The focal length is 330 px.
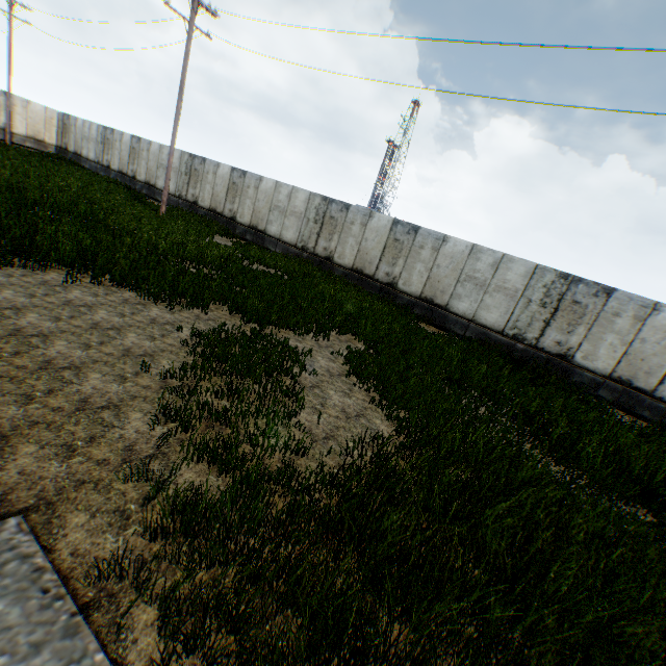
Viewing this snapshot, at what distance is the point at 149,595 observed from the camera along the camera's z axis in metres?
2.42

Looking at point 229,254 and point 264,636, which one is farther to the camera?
point 229,254

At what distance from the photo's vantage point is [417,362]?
8.76m

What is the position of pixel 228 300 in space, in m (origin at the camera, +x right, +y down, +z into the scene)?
(-2.73, -0.85, 8.68)

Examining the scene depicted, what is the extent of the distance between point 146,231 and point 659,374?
18.1 metres

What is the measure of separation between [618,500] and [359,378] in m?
5.00

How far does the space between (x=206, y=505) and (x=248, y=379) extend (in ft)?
8.64

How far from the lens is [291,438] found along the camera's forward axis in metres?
4.56

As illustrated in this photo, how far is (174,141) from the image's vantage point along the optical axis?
1570 centimetres

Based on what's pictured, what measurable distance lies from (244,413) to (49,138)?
1567 inches

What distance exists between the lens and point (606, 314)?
1157 cm

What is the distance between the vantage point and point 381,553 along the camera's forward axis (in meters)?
2.97

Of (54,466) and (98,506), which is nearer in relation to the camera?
(98,506)

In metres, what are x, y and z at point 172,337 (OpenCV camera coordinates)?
(-2.94, 0.09, 6.10)

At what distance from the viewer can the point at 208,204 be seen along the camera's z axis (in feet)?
69.3

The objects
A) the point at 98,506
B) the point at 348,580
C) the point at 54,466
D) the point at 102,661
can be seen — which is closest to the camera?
the point at 102,661

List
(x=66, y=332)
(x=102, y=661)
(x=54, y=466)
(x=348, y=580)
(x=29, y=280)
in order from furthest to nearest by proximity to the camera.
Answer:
(x=29, y=280) > (x=66, y=332) > (x=54, y=466) > (x=348, y=580) > (x=102, y=661)

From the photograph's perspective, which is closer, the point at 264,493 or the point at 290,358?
the point at 264,493

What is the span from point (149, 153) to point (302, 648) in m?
29.1

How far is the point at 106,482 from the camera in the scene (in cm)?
312

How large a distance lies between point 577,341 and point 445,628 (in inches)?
493

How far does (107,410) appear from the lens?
13.0 feet

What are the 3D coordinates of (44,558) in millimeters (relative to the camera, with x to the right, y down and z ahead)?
(-1970, 1537, 2271)
